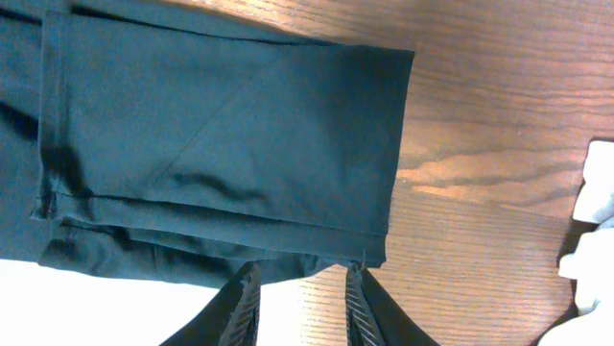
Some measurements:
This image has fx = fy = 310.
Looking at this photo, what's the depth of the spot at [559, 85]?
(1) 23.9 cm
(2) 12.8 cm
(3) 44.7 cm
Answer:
1
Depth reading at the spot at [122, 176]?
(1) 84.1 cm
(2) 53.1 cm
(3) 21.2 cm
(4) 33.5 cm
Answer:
3
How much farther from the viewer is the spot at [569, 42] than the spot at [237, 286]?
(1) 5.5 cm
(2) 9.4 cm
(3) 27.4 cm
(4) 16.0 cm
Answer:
4
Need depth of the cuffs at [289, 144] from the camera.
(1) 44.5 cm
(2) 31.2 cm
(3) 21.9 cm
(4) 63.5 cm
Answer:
3
